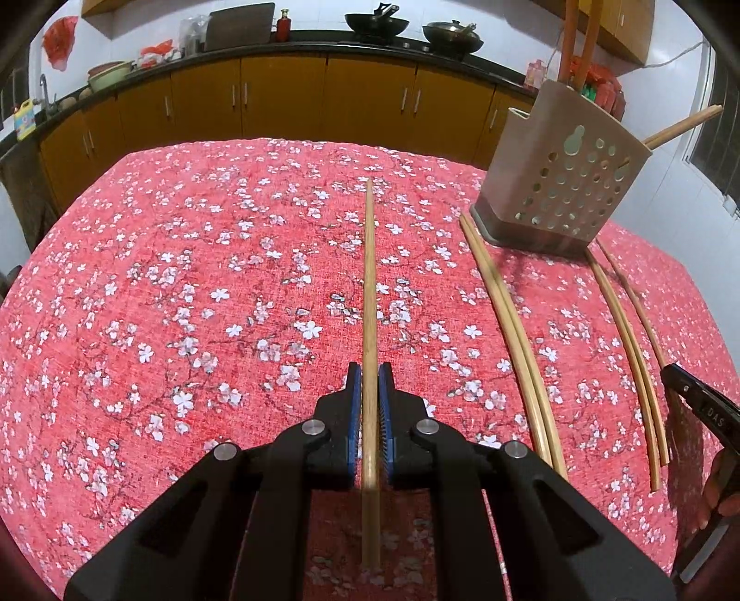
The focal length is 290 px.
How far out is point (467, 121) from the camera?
109.8 centimetres

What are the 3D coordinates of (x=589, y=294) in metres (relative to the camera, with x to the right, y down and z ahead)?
(0.199, -0.005, 0.202)

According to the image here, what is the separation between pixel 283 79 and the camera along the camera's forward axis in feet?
2.983

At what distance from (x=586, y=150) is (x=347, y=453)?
0.234m

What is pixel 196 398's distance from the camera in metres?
0.109

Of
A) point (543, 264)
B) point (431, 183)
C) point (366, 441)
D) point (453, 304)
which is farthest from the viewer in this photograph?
point (431, 183)

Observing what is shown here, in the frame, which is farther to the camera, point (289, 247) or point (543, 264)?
point (543, 264)

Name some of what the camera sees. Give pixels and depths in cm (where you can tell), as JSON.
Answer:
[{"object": "sink tap", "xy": [44, 85]}, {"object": "dark counter", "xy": [323, 38]}, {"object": "red bag", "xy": [60, 39]}, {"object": "holder", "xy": [564, 184], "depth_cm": 16.9}, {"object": "red tablecloth", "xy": [184, 277], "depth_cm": 15.1}]

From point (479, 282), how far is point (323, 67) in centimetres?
121.7

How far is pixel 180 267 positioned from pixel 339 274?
4.14 inches

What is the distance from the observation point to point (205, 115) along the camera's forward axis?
3.173 ft

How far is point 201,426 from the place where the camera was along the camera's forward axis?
3.98 inches

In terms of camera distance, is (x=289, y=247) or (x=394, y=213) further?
(x=394, y=213)

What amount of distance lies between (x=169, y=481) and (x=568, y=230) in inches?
12.86

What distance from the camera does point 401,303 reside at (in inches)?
6.41

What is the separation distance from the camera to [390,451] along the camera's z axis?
0.072 meters

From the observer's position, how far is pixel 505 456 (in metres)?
0.064

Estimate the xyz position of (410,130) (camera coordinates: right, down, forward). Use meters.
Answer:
(0.188, -0.787, 1.145)
